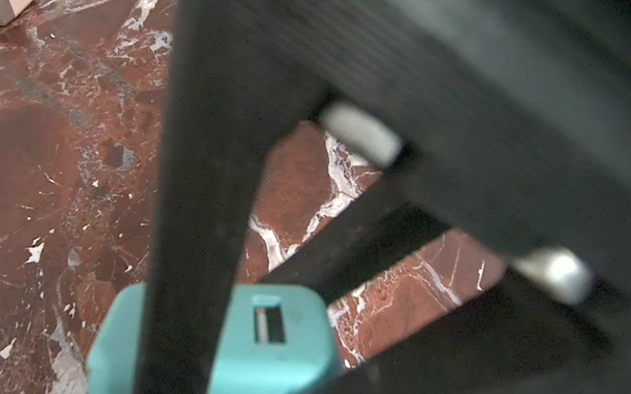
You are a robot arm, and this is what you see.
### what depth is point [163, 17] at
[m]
It's roughly 0.362 m from the lens.

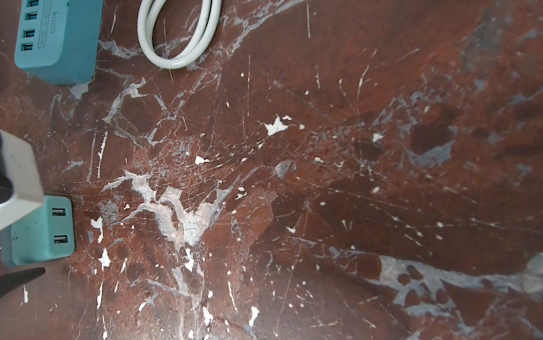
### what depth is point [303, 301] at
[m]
It's roughly 0.173 m from the lens.

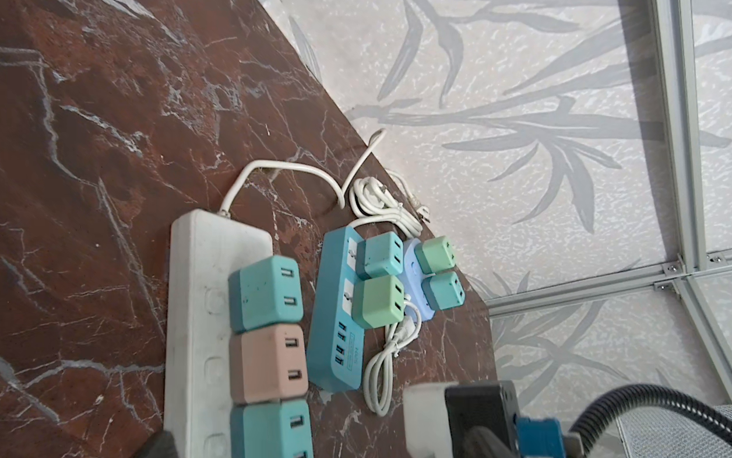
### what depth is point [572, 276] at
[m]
It's roughly 0.920 m from the lens.

